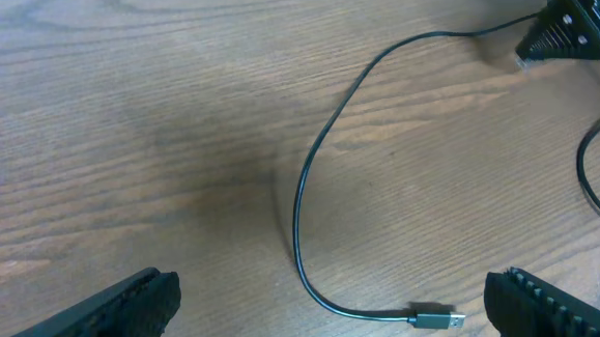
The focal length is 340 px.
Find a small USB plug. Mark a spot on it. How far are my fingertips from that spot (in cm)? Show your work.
Where the fingertips would meet: pixel (331, 289), depth ≈ 9.5 cm
Small USB plug: pixel (440, 320), depth ≈ 26.3 cm
Ahead = object depth − fingertip depth = 26.3 − 9.5 = 16.8 cm
Right of the fingertips ≈ 8.5 cm
Down from the fingertips ≈ 8.5 cm
Straight-line distance = √(ahead² + right² + down²) = √(16.8² + 8.5² + 8.5²) = 20.7 cm
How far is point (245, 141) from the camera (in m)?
0.308
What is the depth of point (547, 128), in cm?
35.9
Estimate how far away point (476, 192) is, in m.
0.317
